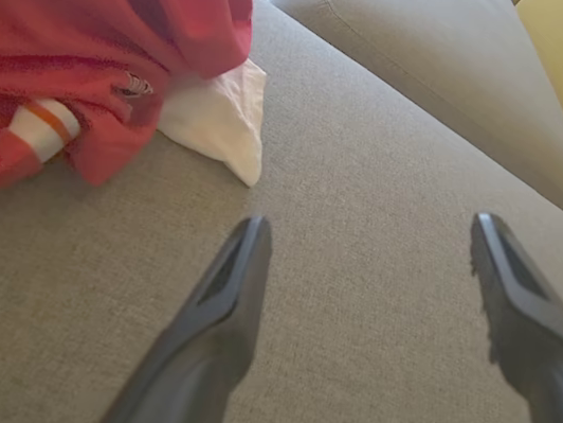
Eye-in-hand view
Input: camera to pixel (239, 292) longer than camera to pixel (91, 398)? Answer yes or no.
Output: no
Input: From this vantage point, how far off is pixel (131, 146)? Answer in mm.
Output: 216 millimetres
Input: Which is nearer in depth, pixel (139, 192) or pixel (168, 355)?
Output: pixel (168, 355)
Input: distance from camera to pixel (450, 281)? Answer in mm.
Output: 314 millimetres
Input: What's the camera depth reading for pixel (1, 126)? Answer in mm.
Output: 191 millimetres
